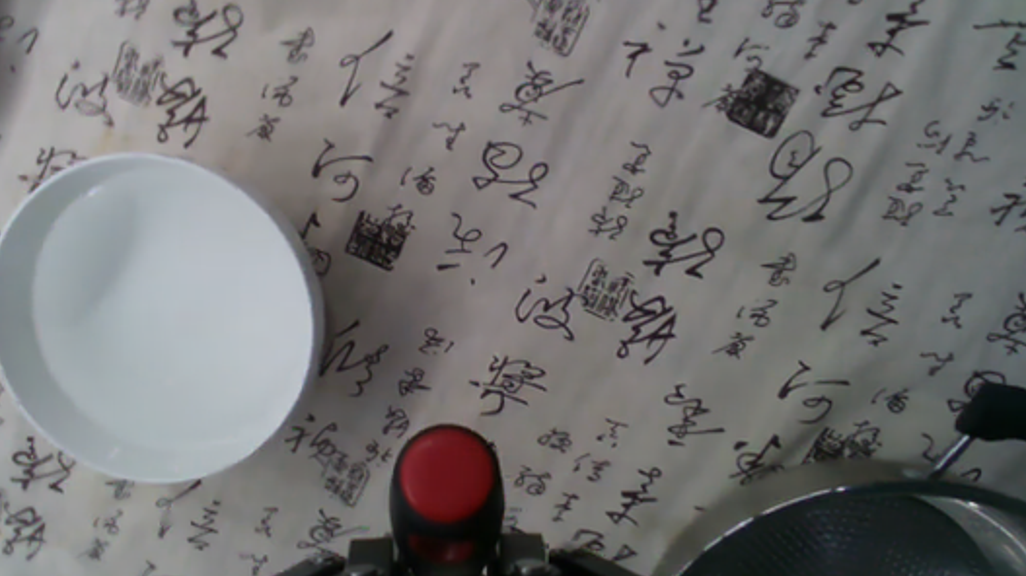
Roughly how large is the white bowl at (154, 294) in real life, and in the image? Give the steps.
Real span ≈ 17.9 cm
Opposite edges: (8, 224), (290, 412)
Span in the image = √((290 - 8)² + (412 - 224)²) = 339 px
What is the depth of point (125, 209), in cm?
50.9
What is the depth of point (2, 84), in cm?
53.4
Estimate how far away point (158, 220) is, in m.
0.517
